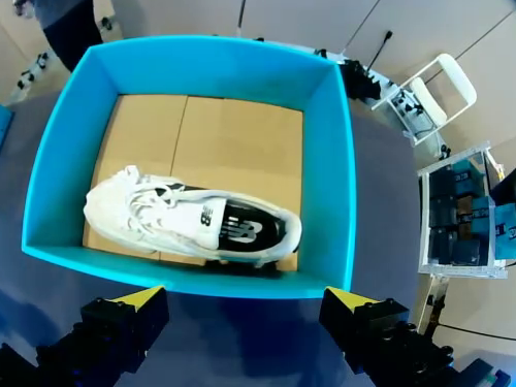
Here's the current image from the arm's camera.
**Question:** Tell me the distance from the camera to the shoebox at (x=232, y=148).
(A) 8.4 in
(B) 13.3 in
**Answer:** (B) 13.3 in

**Question:** Let's figure out how wide the shoe is.
(A) 2.7 in
(B) 1.3 in
(C) 0.6 in
(D) 5.8 in
**Answer:** (A) 2.7 in

**Question:** Guess how far the shoe is from the lens.
(A) 12.9 in
(B) 8.8 in
**Answer:** (B) 8.8 in

**Question:** Depth of the tongue from the viewer?
(A) 4.6 in
(B) 2.4 in
(C) 8.5 in
(D) 1.3 in
**Answer:** (C) 8.5 in

